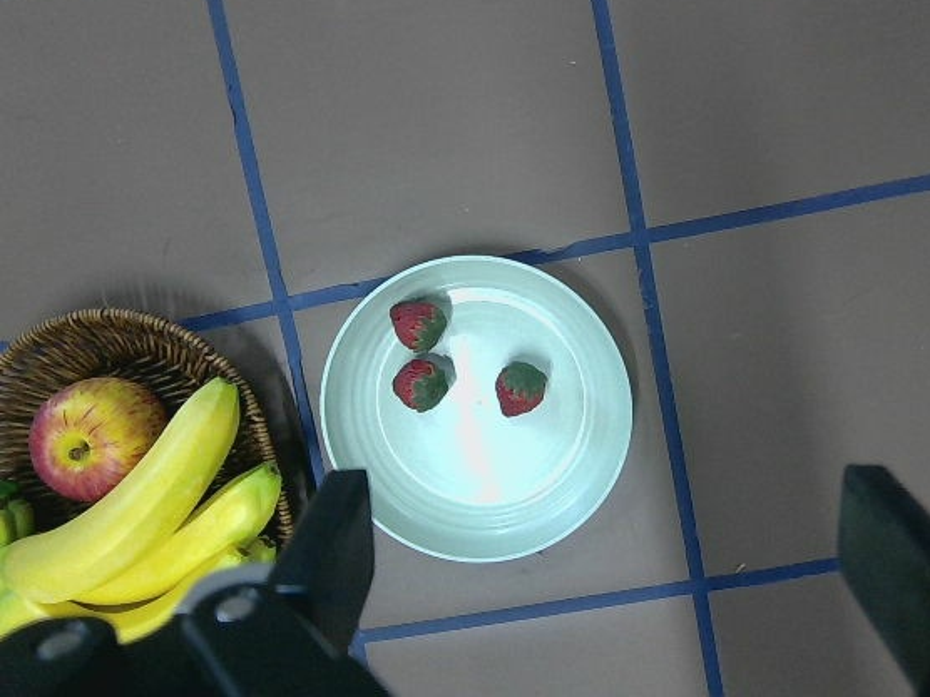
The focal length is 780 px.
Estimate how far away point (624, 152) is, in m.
0.494
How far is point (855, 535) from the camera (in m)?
0.137
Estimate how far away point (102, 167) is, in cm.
51.3
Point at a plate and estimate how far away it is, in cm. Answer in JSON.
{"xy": [552, 490], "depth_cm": 51.1}
